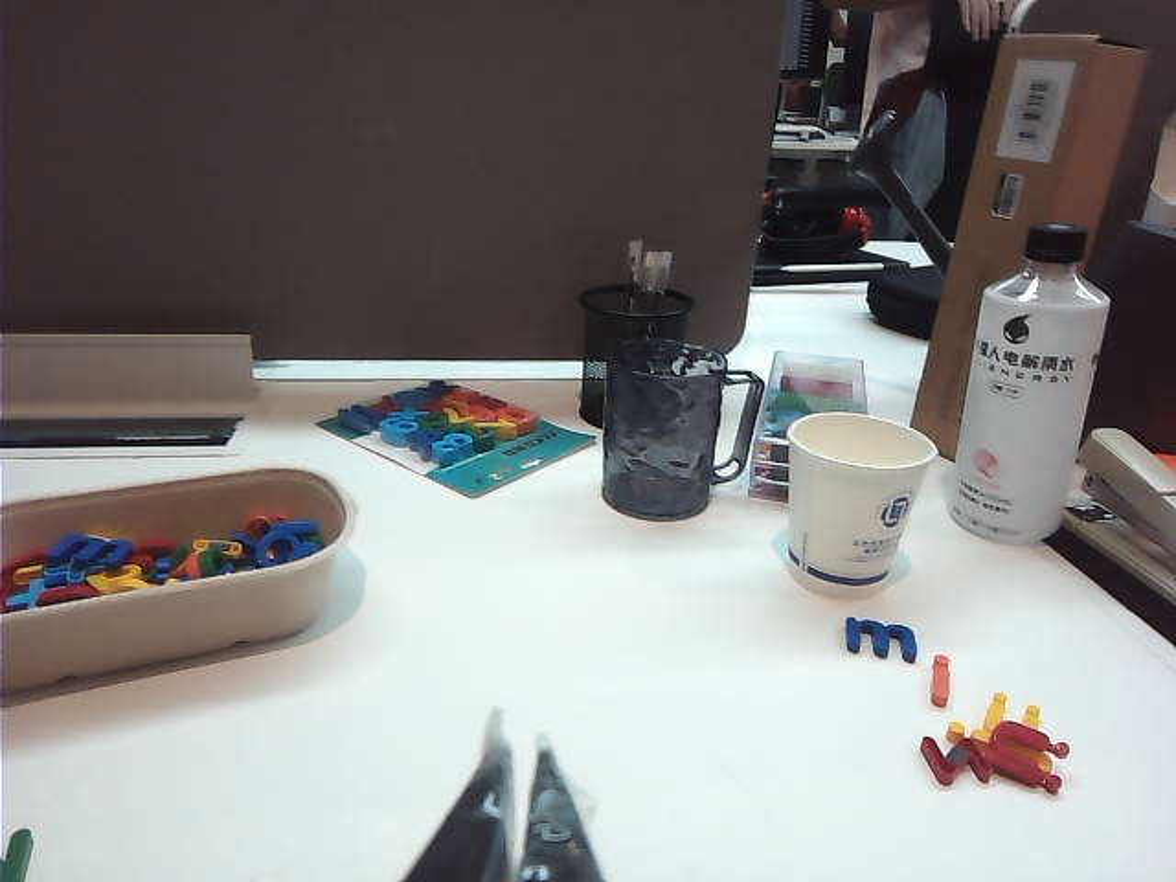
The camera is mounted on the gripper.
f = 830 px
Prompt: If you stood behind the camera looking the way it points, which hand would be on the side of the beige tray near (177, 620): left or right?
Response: left

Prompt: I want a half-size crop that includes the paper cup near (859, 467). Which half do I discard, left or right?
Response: left

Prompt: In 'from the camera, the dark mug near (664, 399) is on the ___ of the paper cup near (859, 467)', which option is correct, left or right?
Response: left

